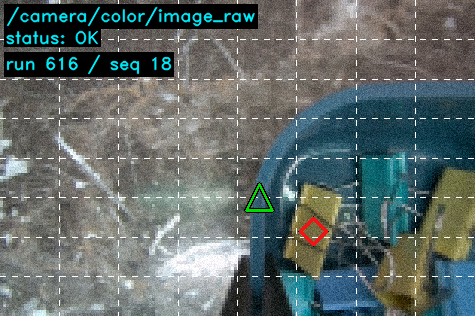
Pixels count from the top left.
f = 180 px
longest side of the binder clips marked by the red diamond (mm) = 46
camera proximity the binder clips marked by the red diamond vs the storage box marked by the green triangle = storage box
